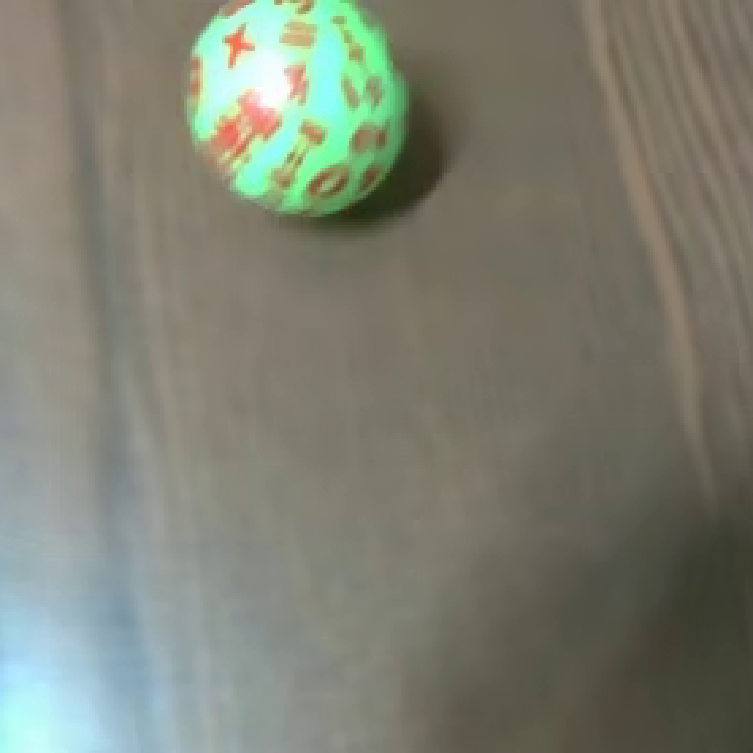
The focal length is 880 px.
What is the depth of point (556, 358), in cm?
30.7
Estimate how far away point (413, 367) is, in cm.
29.8
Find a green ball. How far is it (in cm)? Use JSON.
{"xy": [299, 98], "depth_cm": 24.6}
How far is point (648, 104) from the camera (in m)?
0.336
